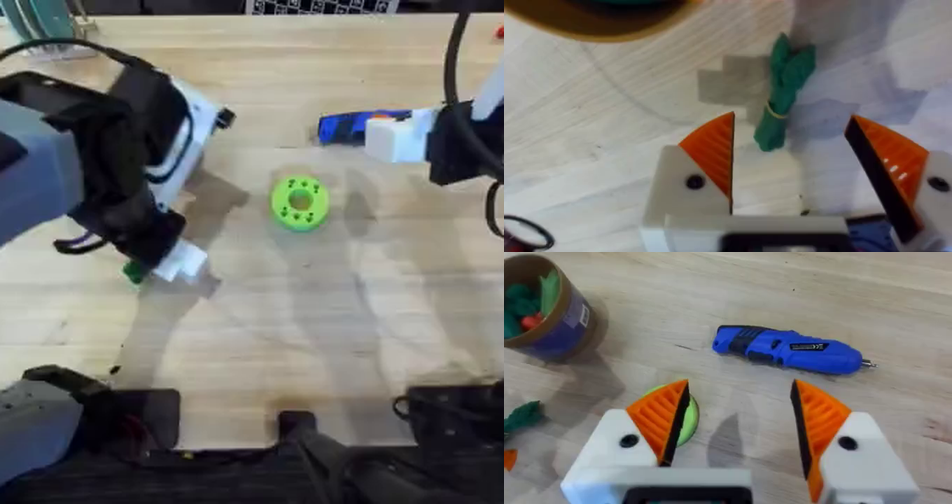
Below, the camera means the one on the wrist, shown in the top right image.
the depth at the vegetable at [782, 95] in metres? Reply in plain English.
Its depth is about 0.194 m.
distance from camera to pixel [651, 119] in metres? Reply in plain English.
Close to 0.258 m.
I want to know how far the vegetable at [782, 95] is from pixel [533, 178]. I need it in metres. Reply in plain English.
They're about 0.346 m apart.
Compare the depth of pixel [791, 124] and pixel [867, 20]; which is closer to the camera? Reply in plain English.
Looks like pixel [867, 20].
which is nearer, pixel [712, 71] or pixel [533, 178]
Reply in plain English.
Pixel [712, 71] is closer to the camera.
